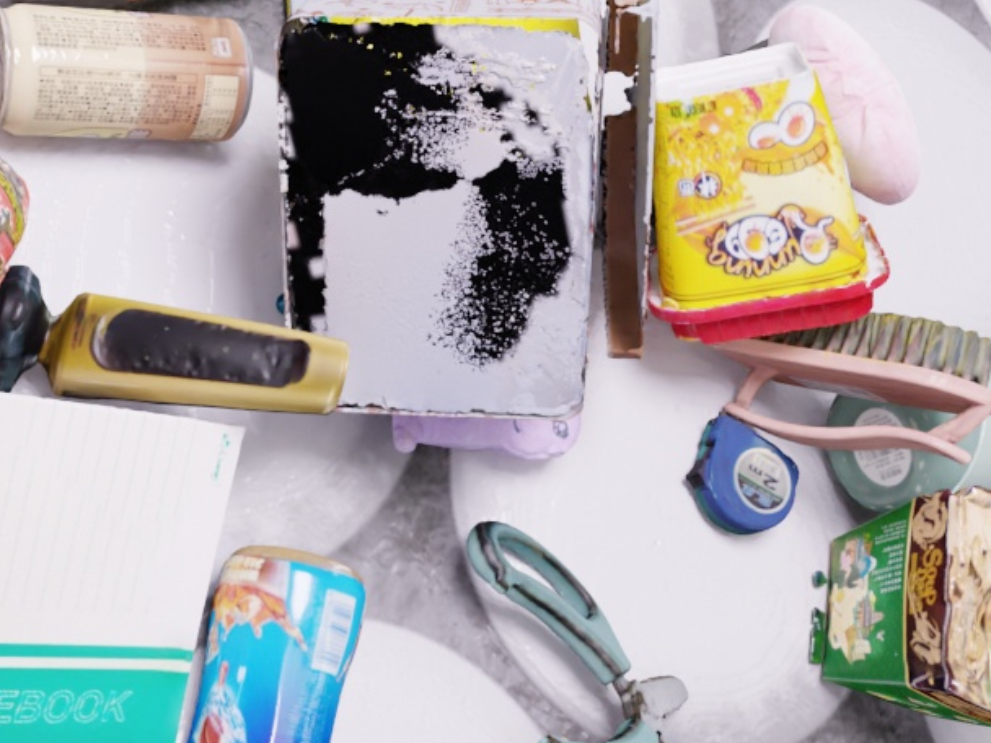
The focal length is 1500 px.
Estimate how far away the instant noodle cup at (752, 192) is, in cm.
75.2
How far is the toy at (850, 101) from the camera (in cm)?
83.5
